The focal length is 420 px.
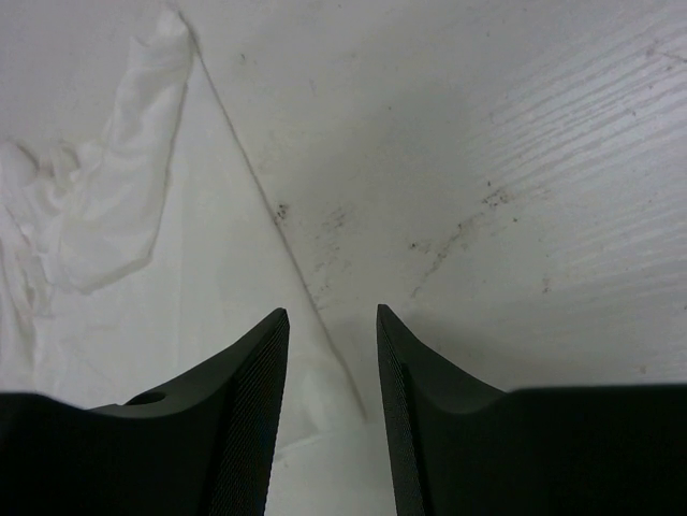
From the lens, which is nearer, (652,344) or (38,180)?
(652,344)

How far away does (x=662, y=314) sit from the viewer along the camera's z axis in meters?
0.126

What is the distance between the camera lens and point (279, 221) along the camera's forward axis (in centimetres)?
20.1

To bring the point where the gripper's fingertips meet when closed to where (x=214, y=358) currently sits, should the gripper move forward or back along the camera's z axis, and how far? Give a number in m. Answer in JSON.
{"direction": "back", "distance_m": 0.050}

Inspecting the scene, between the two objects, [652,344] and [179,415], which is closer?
[179,415]

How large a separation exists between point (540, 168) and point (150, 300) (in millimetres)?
227

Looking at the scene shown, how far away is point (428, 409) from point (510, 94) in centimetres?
12.1

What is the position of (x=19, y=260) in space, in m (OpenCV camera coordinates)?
(-0.276, -0.001, 0.353)

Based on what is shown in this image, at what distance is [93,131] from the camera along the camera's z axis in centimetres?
27.9

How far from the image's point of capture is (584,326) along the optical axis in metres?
0.137

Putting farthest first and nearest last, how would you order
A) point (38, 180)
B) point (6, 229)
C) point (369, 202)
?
1. point (6, 229)
2. point (38, 180)
3. point (369, 202)

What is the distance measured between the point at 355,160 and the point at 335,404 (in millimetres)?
109

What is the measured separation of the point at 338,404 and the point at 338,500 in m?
0.047

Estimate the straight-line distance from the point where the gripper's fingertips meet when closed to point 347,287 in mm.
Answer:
36

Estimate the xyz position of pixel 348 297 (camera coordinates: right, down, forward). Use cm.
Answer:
(0.1, 1.5, 18.4)

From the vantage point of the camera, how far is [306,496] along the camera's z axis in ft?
0.674

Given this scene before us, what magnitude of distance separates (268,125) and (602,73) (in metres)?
0.136

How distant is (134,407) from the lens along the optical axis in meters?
0.066

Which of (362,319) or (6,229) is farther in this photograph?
(6,229)

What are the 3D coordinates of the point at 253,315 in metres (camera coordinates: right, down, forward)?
(-0.046, 0.027, 0.214)

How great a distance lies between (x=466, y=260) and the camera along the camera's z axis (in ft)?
0.511

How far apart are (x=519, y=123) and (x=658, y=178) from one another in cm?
4.5

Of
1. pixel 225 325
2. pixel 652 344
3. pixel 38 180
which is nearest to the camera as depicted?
pixel 652 344

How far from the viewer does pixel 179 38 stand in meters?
0.229

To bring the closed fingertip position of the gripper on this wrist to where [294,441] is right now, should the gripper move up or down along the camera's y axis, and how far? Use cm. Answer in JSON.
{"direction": "down", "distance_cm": 6.9}

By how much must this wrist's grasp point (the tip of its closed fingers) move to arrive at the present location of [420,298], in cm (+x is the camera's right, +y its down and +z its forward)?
(3.4, -0.5, 1.8)

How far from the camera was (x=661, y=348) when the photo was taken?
127 millimetres
